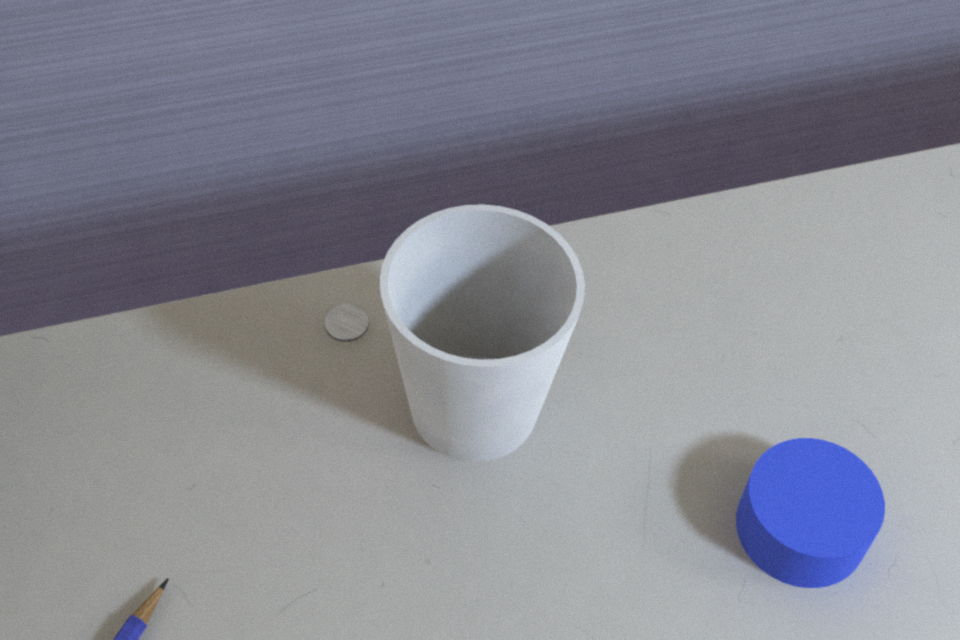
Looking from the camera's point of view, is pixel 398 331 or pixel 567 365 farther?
pixel 567 365

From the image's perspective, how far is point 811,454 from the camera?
1.744ft

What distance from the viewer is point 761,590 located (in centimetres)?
52.5

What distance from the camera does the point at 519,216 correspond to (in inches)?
20.49

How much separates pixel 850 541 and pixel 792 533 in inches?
0.87

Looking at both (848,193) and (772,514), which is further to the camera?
(848,193)

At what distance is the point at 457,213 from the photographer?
0.521 meters

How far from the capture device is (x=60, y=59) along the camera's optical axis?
0.893 metres

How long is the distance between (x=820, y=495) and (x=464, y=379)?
14.9 cm

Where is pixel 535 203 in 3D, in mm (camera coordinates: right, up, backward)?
(48, 101, -1159)

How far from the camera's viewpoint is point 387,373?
1.899 ft

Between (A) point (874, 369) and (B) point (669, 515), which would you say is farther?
(A) point (874, 369)

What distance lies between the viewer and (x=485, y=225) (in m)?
0.527

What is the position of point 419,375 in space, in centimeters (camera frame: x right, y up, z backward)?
(-2.3, -2.1, -50.3)

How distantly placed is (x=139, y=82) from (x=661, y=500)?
0.546 metres

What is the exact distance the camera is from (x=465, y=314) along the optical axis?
562 millimetres

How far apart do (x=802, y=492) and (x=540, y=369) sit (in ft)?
0.383
